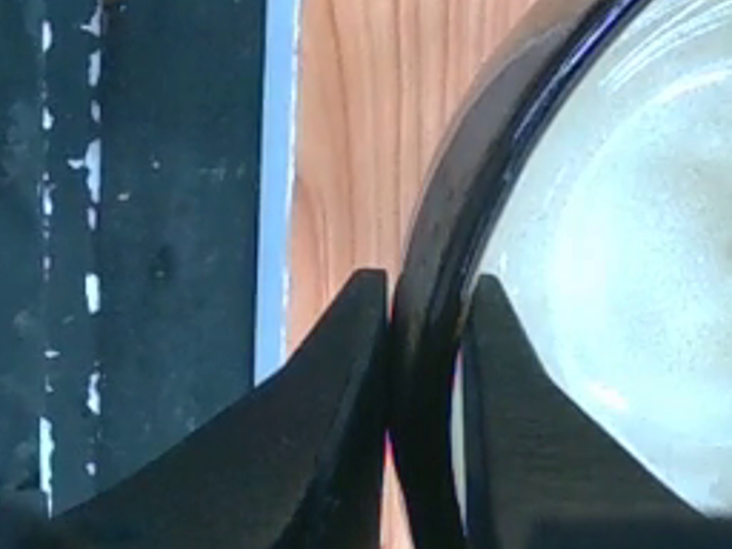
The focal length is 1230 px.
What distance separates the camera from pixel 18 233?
0.220m

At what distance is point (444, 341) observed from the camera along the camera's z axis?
123 millimetres

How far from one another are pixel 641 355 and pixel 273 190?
8.3 cm

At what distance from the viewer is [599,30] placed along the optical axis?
4.56 inches

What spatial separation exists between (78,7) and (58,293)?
5.2 cm

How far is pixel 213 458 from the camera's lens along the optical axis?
0.302ft

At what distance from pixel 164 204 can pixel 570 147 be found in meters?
0.091

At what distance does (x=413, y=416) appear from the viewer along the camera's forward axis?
12.5cm

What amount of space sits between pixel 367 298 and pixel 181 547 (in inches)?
2.48

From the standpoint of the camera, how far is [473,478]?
8.6 centimetres

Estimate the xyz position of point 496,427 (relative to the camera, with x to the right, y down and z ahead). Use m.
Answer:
(0.010, 0.012, 0.096)

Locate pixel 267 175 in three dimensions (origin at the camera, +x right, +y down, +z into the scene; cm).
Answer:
(-1.8, -1.9, 23.6)

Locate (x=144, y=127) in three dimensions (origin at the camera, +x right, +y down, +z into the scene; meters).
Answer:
(-0.040, -0.028, 0.230)

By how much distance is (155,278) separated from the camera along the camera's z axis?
9.28 inches

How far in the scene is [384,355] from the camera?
0.397 feet

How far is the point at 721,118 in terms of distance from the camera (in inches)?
6.96
